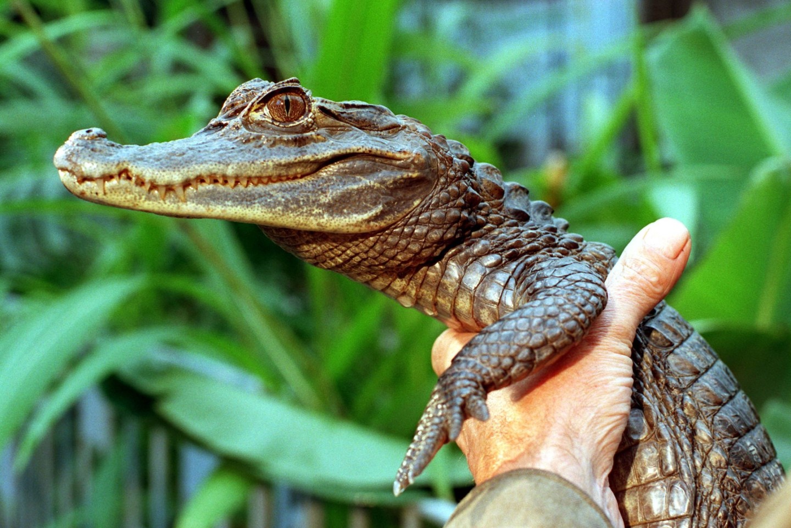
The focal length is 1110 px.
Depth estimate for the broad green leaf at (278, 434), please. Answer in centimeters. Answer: 89.0 centimeters
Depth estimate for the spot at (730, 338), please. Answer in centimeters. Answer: 84.3 centimeters
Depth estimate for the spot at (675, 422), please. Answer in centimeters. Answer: 53.4 centimeters
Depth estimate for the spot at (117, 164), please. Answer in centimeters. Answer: 48.8 centimeters
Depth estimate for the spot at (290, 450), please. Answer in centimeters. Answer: 87.7 centimeters
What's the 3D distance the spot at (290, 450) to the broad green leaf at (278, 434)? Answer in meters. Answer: 0.020 meters
